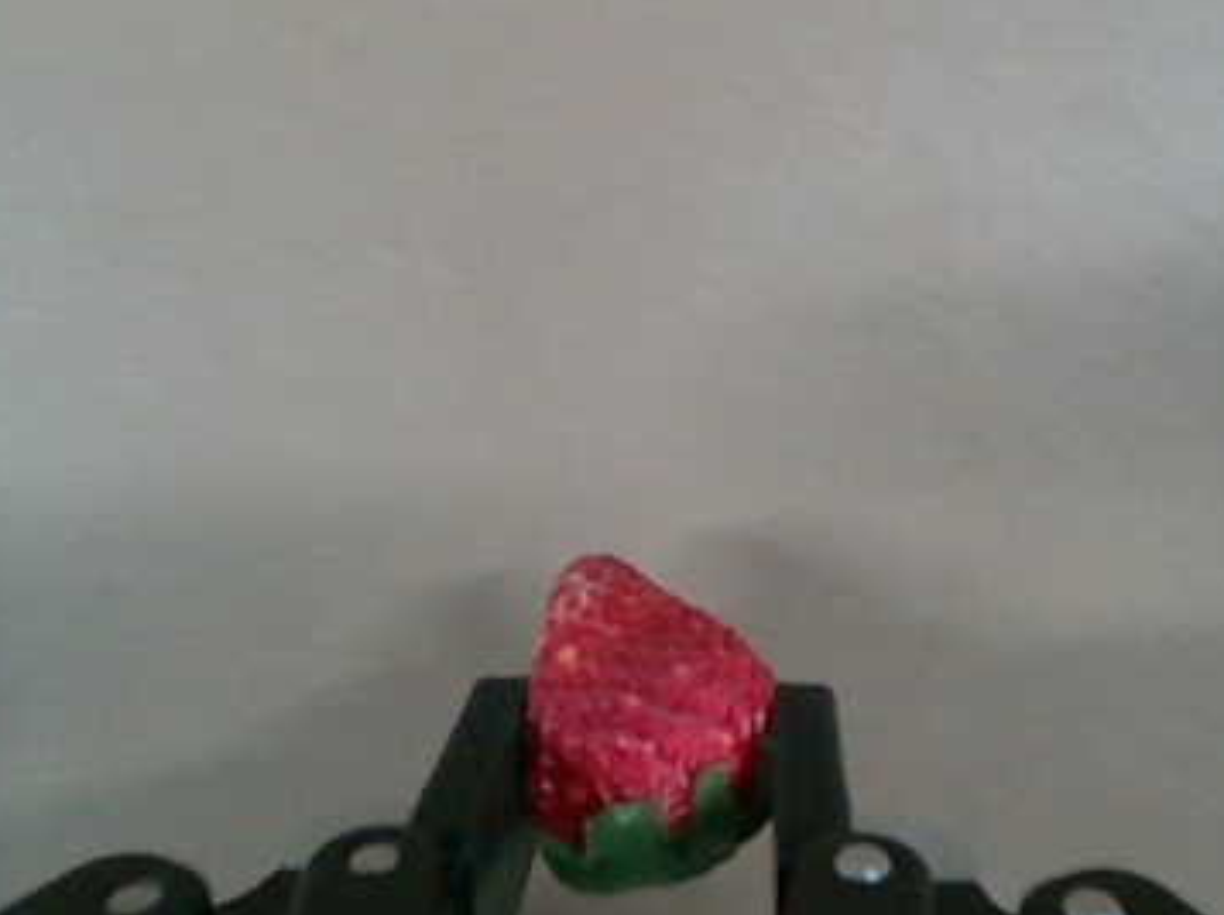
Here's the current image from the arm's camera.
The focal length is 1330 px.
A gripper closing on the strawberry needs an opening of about 3 cm.
